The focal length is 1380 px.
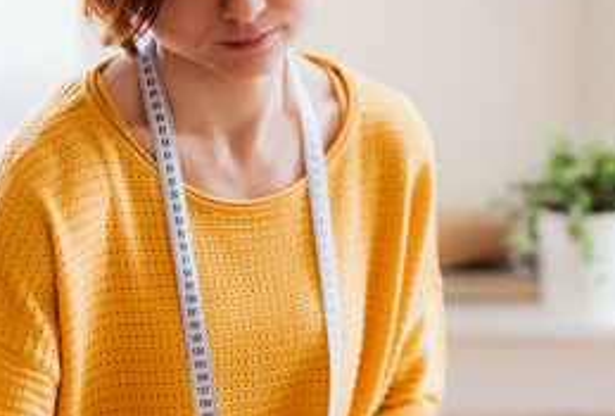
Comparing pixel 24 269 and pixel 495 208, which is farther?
pixel 495 208

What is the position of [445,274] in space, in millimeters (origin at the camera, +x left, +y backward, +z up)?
(-226, -2269, -109)

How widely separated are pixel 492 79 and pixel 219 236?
1.45m

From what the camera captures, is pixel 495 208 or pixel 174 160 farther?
pixel 495 208

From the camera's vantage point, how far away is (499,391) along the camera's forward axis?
2.19 meters

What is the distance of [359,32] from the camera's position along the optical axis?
251 cm

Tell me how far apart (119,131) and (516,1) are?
1523 millimetres

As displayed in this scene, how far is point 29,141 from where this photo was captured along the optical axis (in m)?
1.25

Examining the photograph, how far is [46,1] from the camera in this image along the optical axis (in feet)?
7.70

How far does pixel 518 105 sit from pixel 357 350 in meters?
1.37

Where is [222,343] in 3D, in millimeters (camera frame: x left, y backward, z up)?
(81, -1310, -129)

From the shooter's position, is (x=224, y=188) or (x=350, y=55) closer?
(x=224, y=188)

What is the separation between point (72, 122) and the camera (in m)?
1.27

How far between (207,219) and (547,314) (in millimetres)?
995

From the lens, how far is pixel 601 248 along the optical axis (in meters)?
2.12

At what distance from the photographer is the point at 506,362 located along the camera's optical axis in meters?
2.18

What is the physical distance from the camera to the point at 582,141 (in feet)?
7.31

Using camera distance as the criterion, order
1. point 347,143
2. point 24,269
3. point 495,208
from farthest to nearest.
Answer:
1. point 495,208
2. point 347,143
3. point 24,269

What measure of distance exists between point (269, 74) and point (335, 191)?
0.47ft

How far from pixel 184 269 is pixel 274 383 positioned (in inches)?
6.0

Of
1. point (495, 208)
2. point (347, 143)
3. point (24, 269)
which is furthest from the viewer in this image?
point (495, 208)

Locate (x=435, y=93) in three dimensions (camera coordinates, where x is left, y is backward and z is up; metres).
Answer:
(-0.24, -2.62, 0.21)

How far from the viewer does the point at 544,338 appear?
213cm
